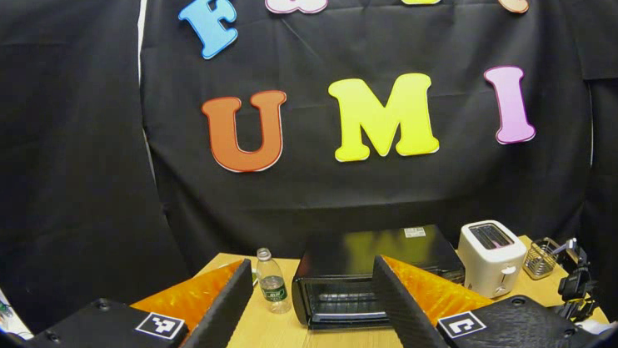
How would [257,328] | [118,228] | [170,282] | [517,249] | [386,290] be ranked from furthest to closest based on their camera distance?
[170,282], [118,228], [257,328], [517,249], [386,290]

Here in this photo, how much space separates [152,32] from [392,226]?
1245 millimetres

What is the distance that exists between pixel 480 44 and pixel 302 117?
680mm

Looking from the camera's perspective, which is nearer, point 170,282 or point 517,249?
point 517,249

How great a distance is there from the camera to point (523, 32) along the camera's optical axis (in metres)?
0.56

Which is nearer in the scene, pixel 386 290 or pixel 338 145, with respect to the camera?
pixel 386 290

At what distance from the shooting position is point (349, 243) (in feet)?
1.86

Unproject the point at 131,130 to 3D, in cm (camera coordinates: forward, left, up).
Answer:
(78.0, 63.4, 15.5)

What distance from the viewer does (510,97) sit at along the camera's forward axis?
653 mm

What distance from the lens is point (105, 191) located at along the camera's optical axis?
692 mm

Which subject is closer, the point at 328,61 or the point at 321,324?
the point at 321,324

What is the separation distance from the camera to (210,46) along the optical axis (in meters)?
0.81

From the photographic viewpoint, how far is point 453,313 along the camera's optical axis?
3.16 inches

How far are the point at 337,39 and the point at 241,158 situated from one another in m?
0.55

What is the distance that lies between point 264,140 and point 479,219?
2.582 ft

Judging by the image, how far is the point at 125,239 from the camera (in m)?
0.75

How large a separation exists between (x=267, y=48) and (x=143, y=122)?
23.07 inches

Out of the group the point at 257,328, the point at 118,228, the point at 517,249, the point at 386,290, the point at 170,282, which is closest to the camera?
the point at 386,290

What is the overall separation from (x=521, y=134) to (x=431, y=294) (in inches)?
34.76

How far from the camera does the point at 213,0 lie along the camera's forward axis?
764mm

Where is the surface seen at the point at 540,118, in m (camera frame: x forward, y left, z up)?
(0.625, -0.781, 0.183)

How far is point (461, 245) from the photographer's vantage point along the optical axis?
1.848 ft

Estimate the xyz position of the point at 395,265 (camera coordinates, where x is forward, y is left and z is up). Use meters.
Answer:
(0.132, -0.046, -0.058)
